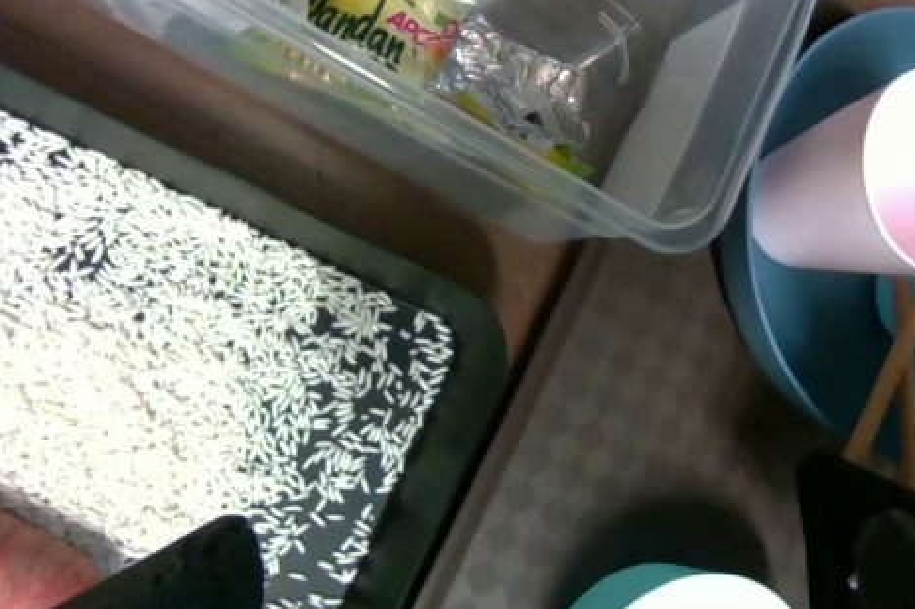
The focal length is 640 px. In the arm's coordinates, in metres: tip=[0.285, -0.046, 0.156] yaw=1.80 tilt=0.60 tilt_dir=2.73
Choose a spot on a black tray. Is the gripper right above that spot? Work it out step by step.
Black tray: pixel (424, 499)
Going straight down, the gripper lands at: (390, 413)
Error right in the picture ≈ 0.013 m
Error up in the picture ≈ -0.034 m
Picture right, in the arm's axes = (cos(yaw), sin(yaw)) = (cos(1.80), sin(1.80)) = (-0.227, 0.974)
Picture up, in the arm's axes = (-sin(yaw), cos(yaw)) = (-0.974, -0.227)
Move = error right · picture right + error up · picture up = 0.013 · (-0.227, 0.974) + (-0.034) · (-0.974, -0.227) = (0.030, 0.020) m
New position = tip + move = (0.285, -0.046) + (0.030, 0.020) = (0.315, -0.026) m
Length of the move = √(0.030² + 0.020²) = 0.036 m
Lined up (within 0.02 m)? 0.036 ≥ 0.02, so no
